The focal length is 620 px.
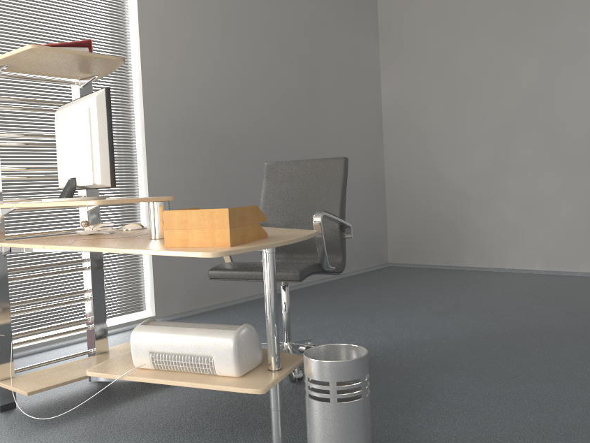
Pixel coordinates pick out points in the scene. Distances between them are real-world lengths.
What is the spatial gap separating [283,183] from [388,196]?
11.4 feet

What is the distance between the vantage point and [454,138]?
6.10m

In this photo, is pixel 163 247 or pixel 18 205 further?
pixel 18 205

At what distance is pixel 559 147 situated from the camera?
5.48 metres

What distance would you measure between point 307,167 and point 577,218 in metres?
3.22

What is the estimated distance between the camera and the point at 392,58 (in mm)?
6488

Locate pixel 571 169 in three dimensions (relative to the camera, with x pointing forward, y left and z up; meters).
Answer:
(5.43, -2.43, 0.46)

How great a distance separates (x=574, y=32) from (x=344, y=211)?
3418 mm

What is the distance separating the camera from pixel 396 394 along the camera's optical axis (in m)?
2.65

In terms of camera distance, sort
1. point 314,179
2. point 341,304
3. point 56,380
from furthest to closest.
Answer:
point 341,304, point 314,179, point 56,380

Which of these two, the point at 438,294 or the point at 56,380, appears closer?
the point at 56,380

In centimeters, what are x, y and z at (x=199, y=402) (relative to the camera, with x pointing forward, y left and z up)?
(267, 41, -78)

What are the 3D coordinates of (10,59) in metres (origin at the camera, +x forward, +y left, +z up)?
(2.44, 1.13, 0.64)

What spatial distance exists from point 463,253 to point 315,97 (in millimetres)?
2128

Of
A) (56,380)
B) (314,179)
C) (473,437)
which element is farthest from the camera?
(314,179)

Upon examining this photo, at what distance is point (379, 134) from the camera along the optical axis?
21.6ft

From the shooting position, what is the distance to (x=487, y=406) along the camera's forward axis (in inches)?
96.7

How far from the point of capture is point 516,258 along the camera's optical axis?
5.81 m

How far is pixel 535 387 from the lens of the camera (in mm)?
2645

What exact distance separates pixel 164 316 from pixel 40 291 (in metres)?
0.91

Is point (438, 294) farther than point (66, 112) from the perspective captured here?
Yes

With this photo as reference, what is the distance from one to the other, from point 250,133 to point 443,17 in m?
2.47

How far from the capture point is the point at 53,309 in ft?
12.6
